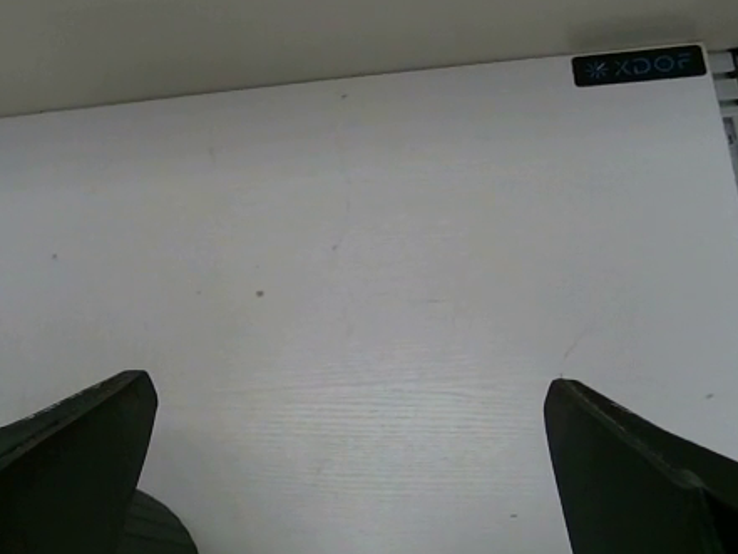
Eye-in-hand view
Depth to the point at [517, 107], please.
~0.591 m.
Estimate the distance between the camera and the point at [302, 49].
~0.601 m.
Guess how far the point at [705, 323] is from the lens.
~0.479 m.
